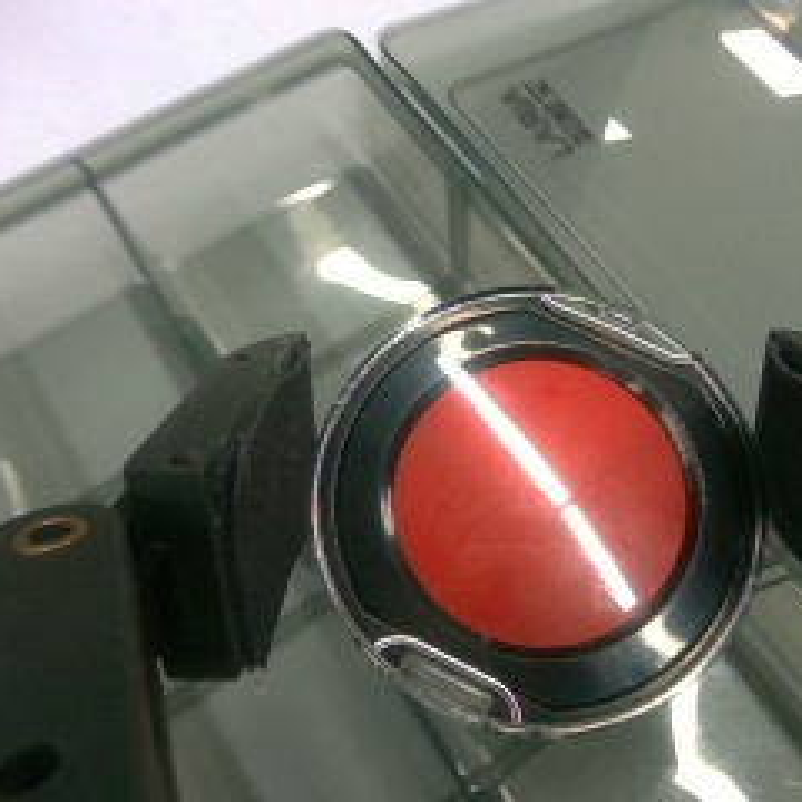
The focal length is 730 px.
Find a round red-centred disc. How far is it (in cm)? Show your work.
Position in the image: (536, 482)
Endpoints: (392, 502), (686, 502)
Apparent size = 686 - 392 = 294 px
Actual size ≈ 3.6 cm
Depth = focal length · actual size / apparent size = 730 · 3.6 / 294 = 8.9 cm
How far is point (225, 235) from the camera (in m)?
0.191
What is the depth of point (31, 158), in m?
0.200
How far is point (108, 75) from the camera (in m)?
0.213
